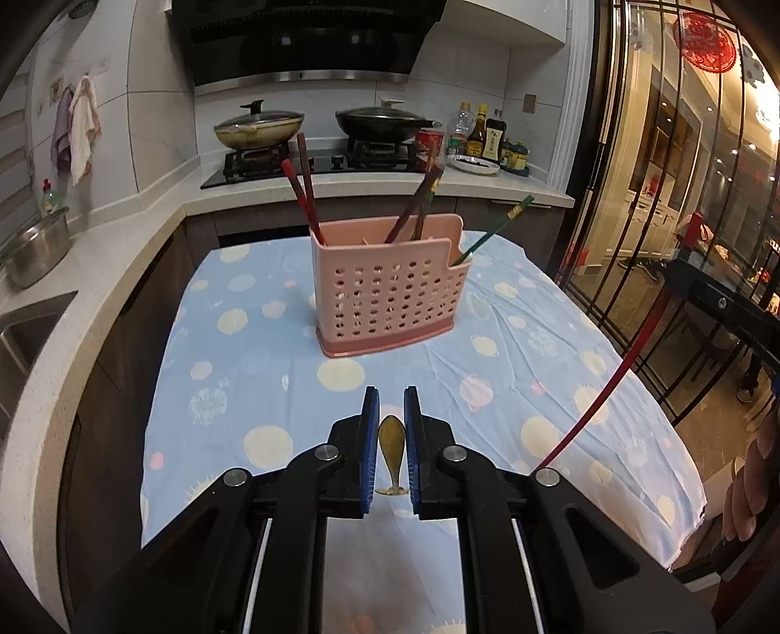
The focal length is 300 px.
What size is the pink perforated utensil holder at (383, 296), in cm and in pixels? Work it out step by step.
Real size ≈ 16.0 cm
Edges: (388, 217), (396, 347)
Size in the image = √((396 - 388)² + (347 - 217)²) = 130 px
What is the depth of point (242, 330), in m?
0.371
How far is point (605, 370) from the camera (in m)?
0.375
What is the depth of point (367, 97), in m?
1.048
